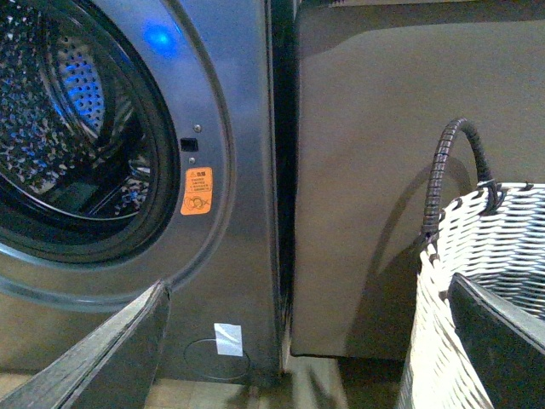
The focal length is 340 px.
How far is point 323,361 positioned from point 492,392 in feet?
1.85

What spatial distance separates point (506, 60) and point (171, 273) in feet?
1.46

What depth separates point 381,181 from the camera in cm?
38.1

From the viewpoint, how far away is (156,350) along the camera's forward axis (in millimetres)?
91

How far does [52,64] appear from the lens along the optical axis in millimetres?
750

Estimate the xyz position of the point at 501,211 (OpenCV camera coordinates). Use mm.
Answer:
(246, 3, 361)

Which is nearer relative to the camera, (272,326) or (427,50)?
(427,50)

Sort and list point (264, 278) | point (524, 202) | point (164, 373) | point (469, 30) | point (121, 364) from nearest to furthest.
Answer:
point (121, 364) < point (469, 30) < point (524, 202) < point (264, 278) < point (164, 373)

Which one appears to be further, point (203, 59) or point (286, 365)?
point (286, 365)

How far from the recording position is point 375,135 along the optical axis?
13.99 inches

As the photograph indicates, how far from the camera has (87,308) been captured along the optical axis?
51.5cm

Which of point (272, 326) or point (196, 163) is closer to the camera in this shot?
point (196, 163)

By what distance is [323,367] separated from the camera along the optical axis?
59.1 cm

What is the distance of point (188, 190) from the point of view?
39.4 cm

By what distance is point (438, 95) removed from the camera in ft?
1.08

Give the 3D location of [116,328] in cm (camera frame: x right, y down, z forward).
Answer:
(-3.6, 2.8, 7.8)

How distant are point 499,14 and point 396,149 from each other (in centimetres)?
14.2

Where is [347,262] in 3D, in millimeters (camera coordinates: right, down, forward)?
(99, 72, 447)

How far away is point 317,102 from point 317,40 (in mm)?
58

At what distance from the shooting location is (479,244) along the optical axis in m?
0.38

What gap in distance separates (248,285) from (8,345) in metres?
0.47

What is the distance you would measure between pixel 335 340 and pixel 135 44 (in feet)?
1.57

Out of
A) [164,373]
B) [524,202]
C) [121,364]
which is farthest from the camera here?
[164,373]
